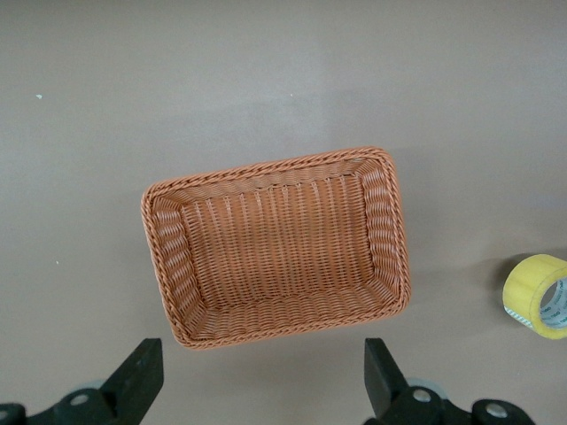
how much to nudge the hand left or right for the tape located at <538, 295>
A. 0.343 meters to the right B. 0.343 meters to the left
A

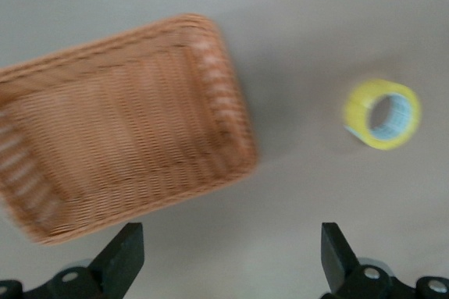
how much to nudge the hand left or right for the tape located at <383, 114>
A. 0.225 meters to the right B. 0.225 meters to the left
A

